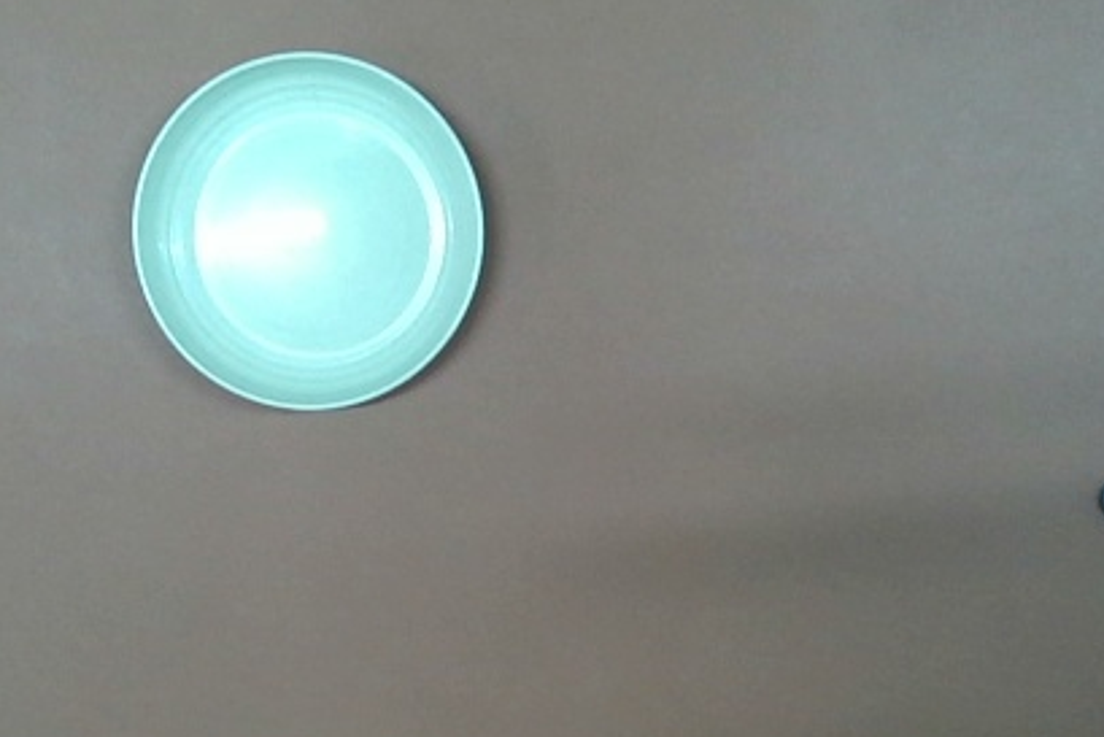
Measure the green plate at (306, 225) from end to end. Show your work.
Physical size ≈ 20.0 cm
Endpoints: (307, 52), (307, 408)
Size in the image = 408 - 52 = 356 px
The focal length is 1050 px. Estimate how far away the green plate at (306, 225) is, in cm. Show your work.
Depth = focal length * physical size / size in the image = 1050 * 20.0 / 356 = 59.0 cm
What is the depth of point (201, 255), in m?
0.616
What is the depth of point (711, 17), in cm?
59.5
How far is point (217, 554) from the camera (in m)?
0.645
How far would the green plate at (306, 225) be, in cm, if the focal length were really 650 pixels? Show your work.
Depth = focal length * physical size / size in the image = 650 * 20.0 / 356 = 36.5 cm
